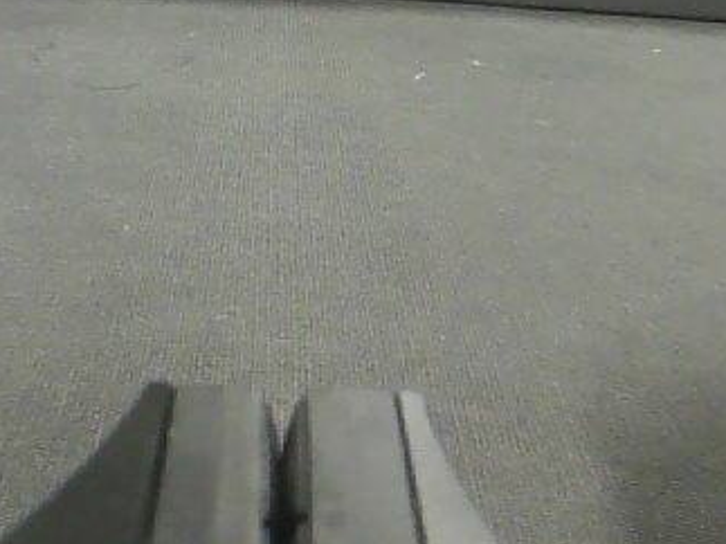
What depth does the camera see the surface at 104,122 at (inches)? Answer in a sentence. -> The camera is separated from the surface at 104,122 by 24.4 in.
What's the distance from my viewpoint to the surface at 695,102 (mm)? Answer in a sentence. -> The surface at 695,102 has a depth from the camera of 761 mm.
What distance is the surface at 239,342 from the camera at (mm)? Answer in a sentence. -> In this image, the depth of the surface at 239,342 is roughly 412 mm.
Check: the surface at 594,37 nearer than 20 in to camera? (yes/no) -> no
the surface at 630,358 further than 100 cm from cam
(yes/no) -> no
